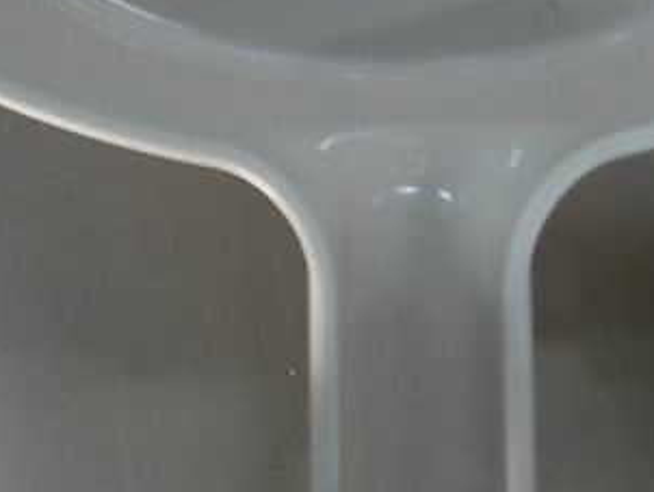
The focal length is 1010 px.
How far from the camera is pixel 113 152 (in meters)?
0.205

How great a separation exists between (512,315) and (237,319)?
0.069 m

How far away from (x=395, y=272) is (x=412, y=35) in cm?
5.4

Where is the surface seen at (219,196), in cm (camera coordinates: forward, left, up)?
(20.5, 2.1, 1.0)

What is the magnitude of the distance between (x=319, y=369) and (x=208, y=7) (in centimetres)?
7.3

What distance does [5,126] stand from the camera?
0.678ft

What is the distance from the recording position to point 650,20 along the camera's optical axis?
19.0 centimetres

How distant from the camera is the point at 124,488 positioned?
0.714 ft

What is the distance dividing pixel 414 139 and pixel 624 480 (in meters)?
0.095

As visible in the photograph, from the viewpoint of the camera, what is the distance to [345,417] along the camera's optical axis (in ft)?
0.544

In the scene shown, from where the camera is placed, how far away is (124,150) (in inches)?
8.07

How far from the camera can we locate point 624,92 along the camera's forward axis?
170 mm

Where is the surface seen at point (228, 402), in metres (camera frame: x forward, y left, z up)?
(0.212, 0.021, -0.033)

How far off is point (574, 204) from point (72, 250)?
10.2 cm

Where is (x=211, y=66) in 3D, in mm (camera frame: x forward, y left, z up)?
(191, 21, 33)

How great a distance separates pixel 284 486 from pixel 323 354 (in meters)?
0.058

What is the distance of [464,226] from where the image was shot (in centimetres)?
16.0

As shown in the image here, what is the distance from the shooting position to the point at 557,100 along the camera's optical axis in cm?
17.3
